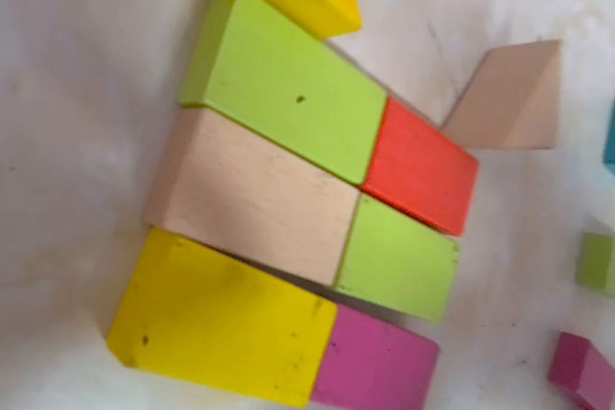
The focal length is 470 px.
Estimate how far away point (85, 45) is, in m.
0.109
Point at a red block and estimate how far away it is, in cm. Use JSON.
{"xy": [420, 175], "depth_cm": 16.1}
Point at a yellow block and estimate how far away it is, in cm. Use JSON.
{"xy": [211, 323], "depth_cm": 11.7}
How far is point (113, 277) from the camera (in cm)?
11.7
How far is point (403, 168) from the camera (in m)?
0.156
